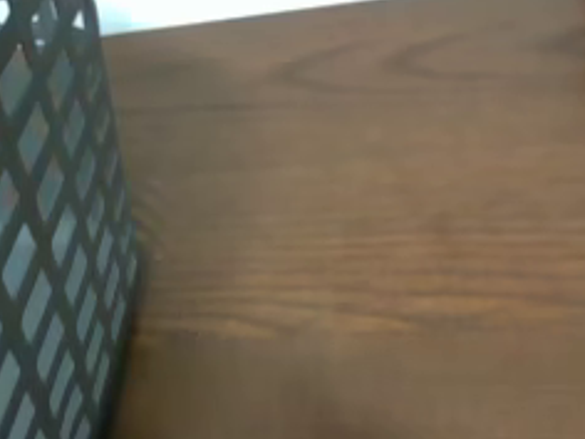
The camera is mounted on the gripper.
What's the camera depth reading for the spot at pixel (321, 244) (inches)?
18.7 inches
Given 10 inches, is the spot at pixel (184, 306) nearer the camera than that? Reply YES or NO.
NO
Judging from the image, how far is the spot at pixel (50, 291) from the spot at pixel (506, 378) (inches)?
8.9 inches
Work out how far the spot at pixel (321, 259) is from the camera's viewpoint. I need it in inches.
18.4 inches
